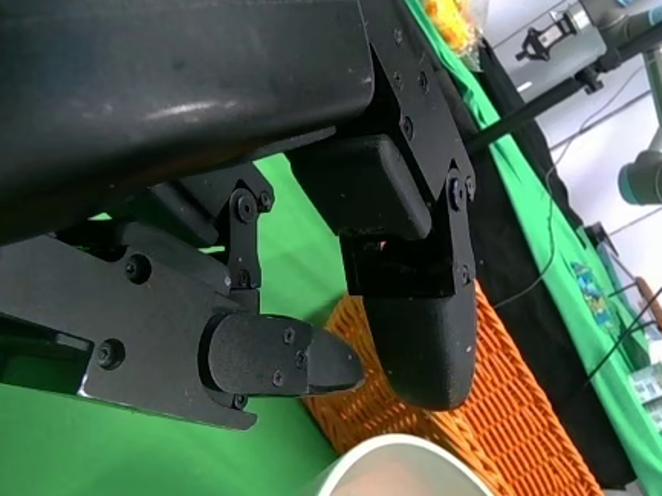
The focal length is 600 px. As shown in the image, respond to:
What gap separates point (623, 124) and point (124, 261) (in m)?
1.912

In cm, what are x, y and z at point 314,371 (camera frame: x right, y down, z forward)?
(-0.4, 3.1, 14.9)

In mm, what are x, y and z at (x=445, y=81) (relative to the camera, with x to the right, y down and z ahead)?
(172, -248, 898)

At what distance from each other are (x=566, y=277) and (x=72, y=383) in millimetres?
935

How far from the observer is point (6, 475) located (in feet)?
0.696

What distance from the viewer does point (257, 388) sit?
129 mm

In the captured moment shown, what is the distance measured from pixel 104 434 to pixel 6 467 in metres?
0.040

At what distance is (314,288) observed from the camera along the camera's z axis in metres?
0.431

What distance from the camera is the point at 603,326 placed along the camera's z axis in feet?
3.162

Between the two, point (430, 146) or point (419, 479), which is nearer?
point (430, 146)

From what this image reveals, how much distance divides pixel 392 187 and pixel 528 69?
5.168 ft

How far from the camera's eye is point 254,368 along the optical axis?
0.128 metres

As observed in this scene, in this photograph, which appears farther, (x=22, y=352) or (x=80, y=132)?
(x=22, y=352)

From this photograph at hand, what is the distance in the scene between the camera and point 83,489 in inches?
9.04

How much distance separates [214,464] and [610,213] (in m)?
1.803

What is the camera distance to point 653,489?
0.906 m

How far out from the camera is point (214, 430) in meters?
0.295

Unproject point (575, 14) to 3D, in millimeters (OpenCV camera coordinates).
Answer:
(552, -528, 1327)

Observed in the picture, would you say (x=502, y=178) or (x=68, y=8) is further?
(x=502, y=178)

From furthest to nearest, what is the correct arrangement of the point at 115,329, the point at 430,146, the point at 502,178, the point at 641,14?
the point at 641,14
the point at 502,178
the point at 430,146
the point at 115,329

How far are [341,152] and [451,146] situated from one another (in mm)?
34

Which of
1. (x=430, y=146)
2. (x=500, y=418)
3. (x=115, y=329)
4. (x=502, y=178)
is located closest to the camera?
(x=115, y=329)

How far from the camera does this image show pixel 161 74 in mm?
72
